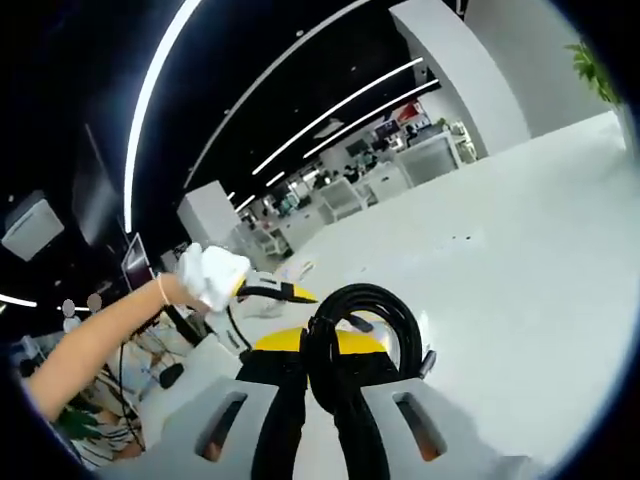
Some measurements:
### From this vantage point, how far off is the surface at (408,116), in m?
4.001 m

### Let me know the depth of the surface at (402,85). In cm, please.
371.0 cm

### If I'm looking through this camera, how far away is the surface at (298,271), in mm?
650 mm

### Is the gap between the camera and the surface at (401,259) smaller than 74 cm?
yes

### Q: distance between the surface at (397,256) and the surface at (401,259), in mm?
23 mm

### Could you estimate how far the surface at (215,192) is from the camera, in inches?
172.3 in

